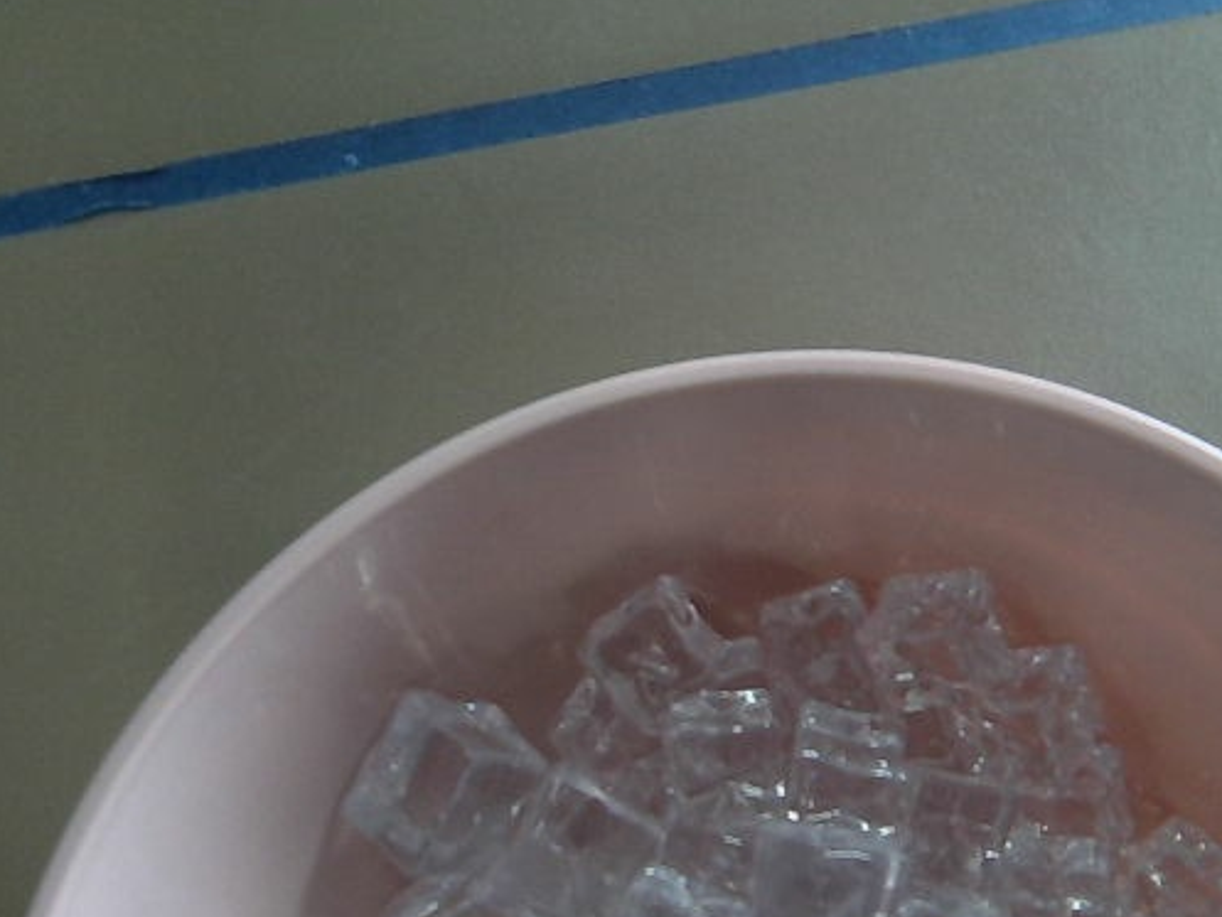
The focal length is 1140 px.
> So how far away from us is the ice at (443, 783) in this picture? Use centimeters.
about 19.5cm
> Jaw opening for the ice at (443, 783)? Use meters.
about 0.027m
